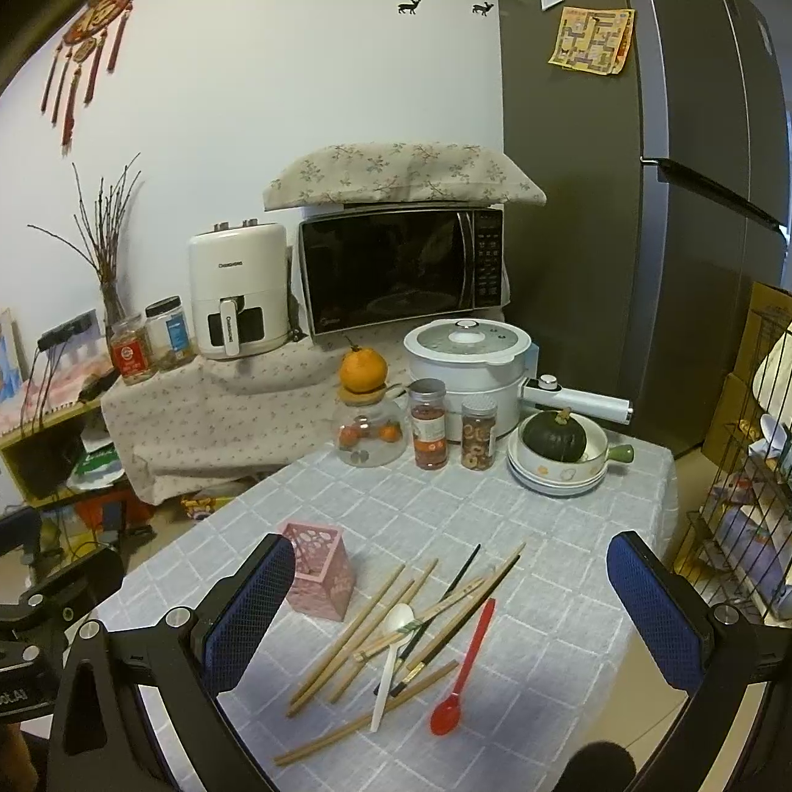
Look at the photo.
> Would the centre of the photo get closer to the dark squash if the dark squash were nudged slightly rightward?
No.
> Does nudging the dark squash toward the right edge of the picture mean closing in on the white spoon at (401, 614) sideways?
No.
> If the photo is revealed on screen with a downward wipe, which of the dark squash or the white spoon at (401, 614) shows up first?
The dark squash.
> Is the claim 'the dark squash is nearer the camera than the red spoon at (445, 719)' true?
No.
